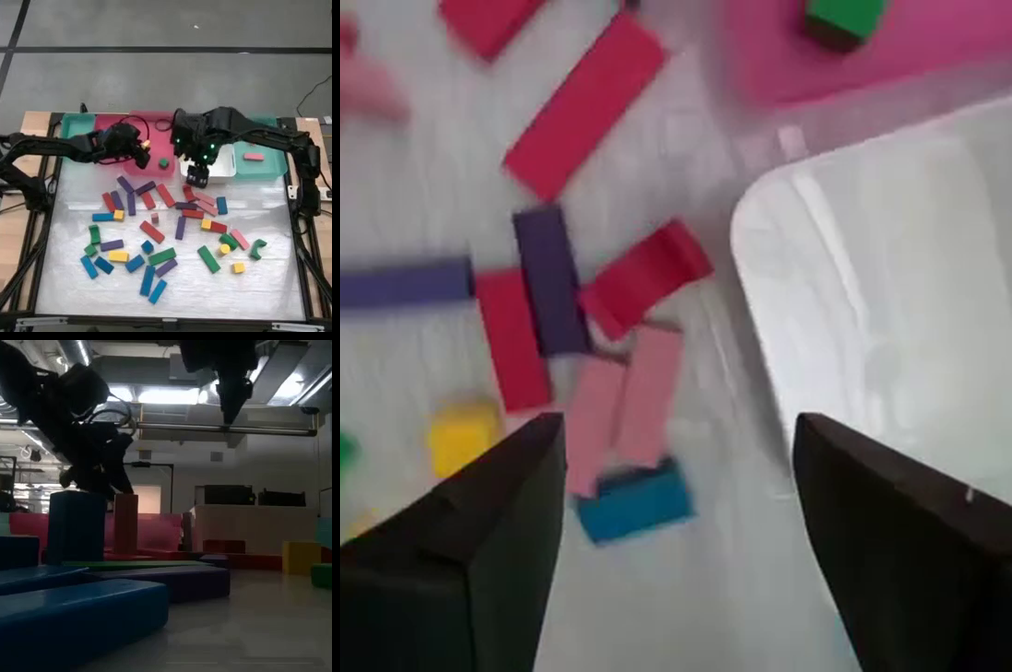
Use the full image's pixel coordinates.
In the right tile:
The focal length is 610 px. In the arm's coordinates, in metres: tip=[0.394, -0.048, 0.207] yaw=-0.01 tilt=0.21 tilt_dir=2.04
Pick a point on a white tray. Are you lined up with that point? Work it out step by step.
White tray: pixel (925, 320)
Going straight down, the gripper lands at: (683, 305)
Error right in the image: about 0.120 m
Error up in the image: about -0.006 m
Image right, in the arm's axes = (cos(yaw), sin(yaw)) = (cos(-0.01), sin(-0.01)) = (1.000, -0.010)
Image up, in the arm's axes = (-sin(yaw), cos(yaw)) = (0.010, 1.000)
Move = error right * image right + error up * image up = 0.120 * (1.000, -0.010) + (-0.006) * (0.010, 1.000) = (0.120, -0.007) m
New position = tip + move = (0.394, -0.048) + (0.120, -0.007) = (0.514, -0.055) m
Length of the move = sqrt(0.120^2 + (-0.007)^2) = 0.120 m
Lined up (within 0.02 m)? 0.120 >= 0.02, so no
